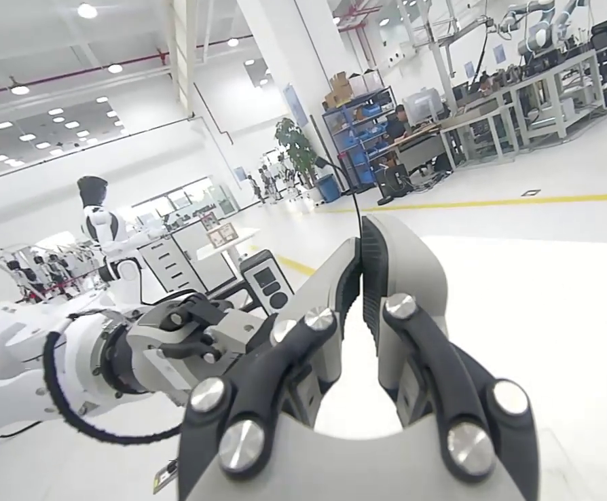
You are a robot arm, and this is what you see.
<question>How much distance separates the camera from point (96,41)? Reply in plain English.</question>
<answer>Its depth is about 6.00 metres.</answer>
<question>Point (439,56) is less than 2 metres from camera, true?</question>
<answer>No.</answer>
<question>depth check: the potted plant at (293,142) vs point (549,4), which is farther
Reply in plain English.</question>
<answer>The potted plant at (293,142).</answer>
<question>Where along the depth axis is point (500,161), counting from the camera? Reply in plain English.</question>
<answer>Somewhere near 3.25 metres.</answer>
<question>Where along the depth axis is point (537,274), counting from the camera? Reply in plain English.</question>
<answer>Close to 0.43 metres.</answer>
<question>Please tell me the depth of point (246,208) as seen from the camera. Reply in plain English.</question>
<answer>Estimated at 6.87 metres.</answer>
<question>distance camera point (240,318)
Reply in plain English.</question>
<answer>Point (240,318) sits about 0.21 metres away.</answer>
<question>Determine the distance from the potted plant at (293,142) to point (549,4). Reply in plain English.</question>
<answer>Roughly 3.98 metres.</answer>
